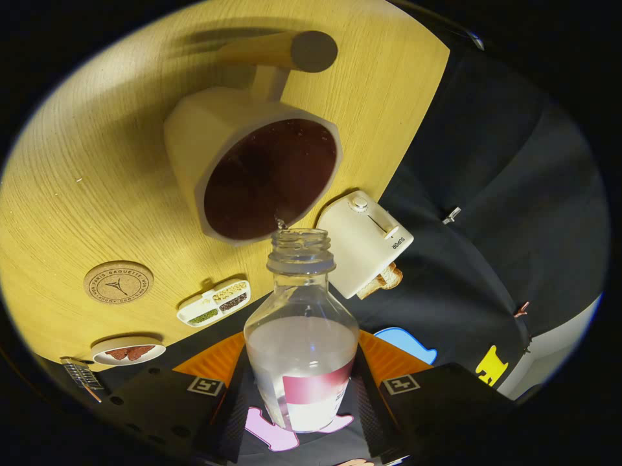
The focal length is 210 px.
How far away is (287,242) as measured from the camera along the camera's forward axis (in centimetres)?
9.1

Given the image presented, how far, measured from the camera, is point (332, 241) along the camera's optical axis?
1.310 feet

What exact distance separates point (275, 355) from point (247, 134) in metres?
0.105

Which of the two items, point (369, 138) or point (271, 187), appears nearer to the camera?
point (271, 187)

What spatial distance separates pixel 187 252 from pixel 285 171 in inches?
7.21

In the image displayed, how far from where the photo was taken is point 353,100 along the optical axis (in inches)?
8.68

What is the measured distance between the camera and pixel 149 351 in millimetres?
287

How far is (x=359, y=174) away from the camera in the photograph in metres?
0.389

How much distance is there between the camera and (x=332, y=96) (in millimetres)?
196

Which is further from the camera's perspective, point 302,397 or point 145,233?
point 145,233

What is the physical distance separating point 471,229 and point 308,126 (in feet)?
3.428

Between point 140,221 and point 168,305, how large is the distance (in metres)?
0.201

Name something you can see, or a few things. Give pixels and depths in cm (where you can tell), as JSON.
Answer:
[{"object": "small divided tray", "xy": [214, 302], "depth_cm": 33.8}, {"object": "toy toaster", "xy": [365, 243], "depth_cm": 34.8}, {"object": "round coaster", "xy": [118, 282]}, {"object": "little dish", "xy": [127, 350]}, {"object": "bottle", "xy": [301, 336], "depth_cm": 8.4}, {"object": "cup", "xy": [258, 171]}]

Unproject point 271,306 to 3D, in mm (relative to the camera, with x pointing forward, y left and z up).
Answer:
(96, 19, -41)

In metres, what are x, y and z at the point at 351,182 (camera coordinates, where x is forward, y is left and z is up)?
(0.391, -0.078, 0.112)

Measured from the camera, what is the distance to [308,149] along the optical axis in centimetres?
11.5

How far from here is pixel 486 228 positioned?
2.355 ft

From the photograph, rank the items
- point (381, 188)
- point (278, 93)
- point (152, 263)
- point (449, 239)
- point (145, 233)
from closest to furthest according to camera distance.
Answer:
point (278, 93) < point (145, 233) < point (152, 263) < point (381, 188) < point (449, 239)
